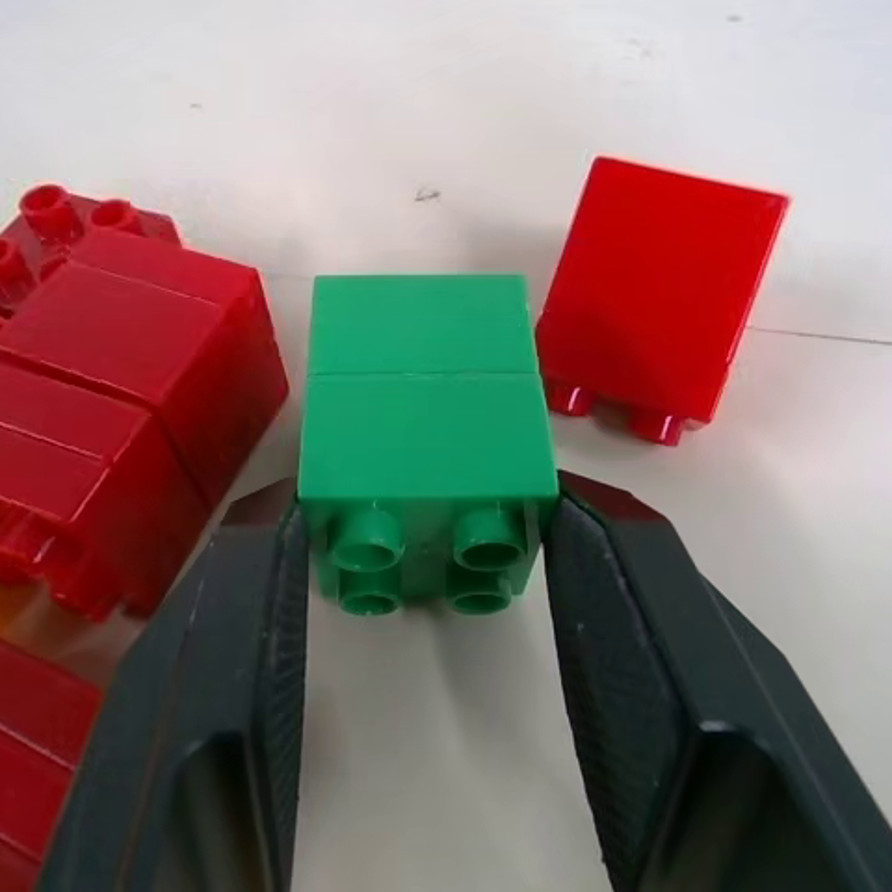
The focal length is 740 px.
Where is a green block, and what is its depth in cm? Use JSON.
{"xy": [428, 484], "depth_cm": 8.7}
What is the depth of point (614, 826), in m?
0.071
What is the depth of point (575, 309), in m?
0.114
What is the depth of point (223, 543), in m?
0.075
